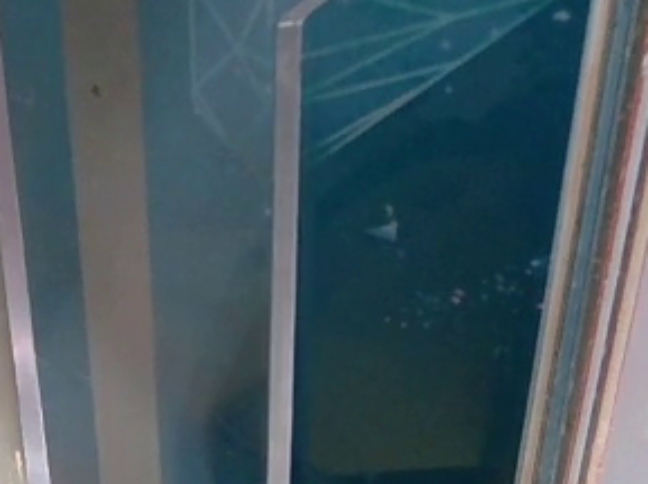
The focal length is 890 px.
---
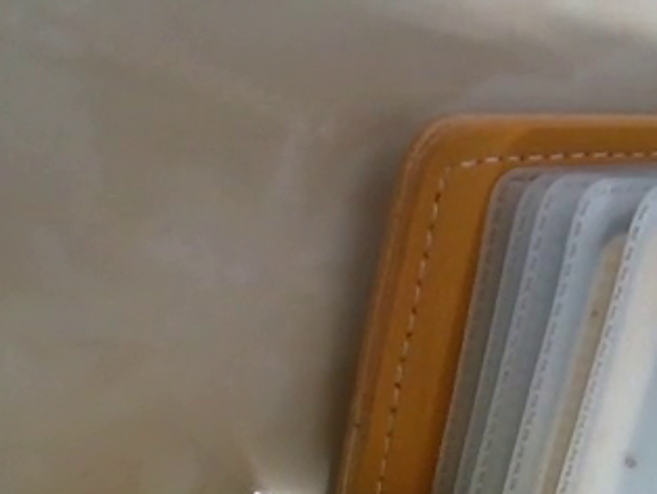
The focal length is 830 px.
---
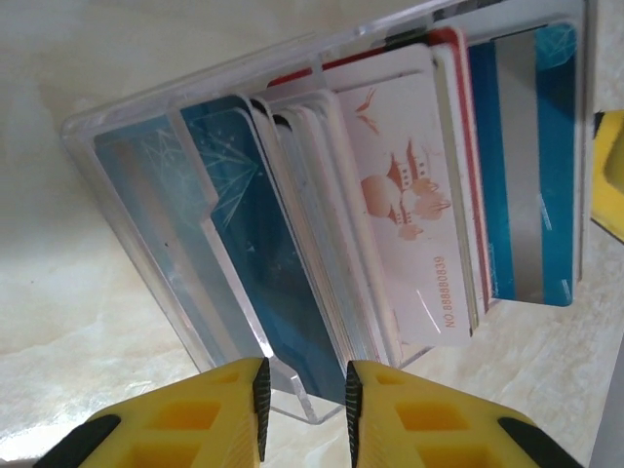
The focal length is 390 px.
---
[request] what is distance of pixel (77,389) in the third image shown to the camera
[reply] It's 0.120 m away.
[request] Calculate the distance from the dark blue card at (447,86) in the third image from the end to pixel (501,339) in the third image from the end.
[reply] About 0.021 m apart.
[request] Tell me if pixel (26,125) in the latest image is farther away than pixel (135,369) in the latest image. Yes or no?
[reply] no
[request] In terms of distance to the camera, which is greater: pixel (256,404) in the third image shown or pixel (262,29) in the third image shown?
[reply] Pixel (262,29) in the third image shown is further away.
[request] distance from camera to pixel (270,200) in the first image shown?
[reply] About 0.073 m.
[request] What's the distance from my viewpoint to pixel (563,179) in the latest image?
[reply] 0.111 m from the camera.
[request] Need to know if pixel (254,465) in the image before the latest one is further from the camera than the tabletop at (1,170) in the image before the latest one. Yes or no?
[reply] yes
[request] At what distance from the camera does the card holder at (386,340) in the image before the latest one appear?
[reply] About 0.081 m from the camera.
